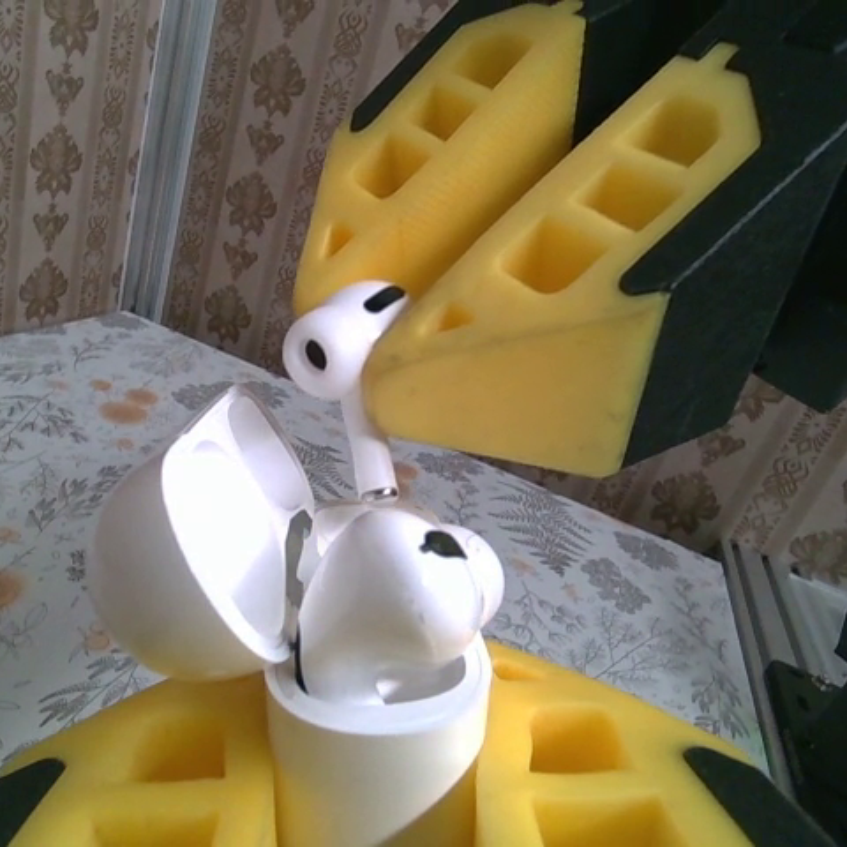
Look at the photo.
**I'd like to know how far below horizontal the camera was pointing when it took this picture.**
21°

